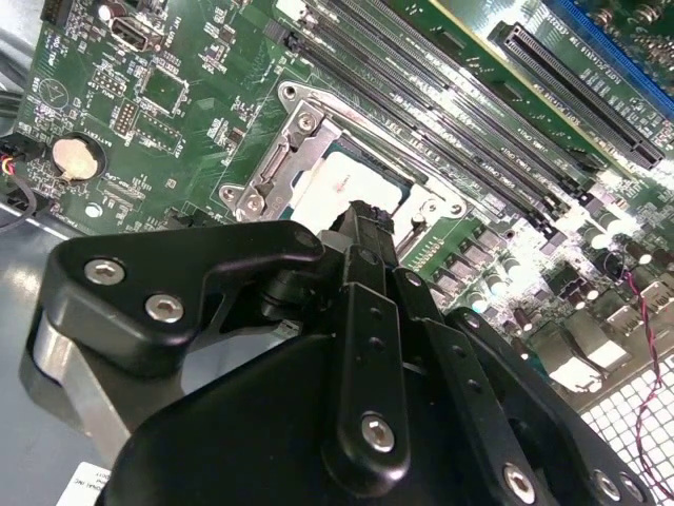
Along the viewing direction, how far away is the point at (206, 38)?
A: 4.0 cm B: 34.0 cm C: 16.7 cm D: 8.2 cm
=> C
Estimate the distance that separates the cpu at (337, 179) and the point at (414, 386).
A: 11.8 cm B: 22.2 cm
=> A
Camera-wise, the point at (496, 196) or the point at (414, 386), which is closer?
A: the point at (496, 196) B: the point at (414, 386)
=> B
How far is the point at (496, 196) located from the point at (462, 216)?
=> 1.8 cm
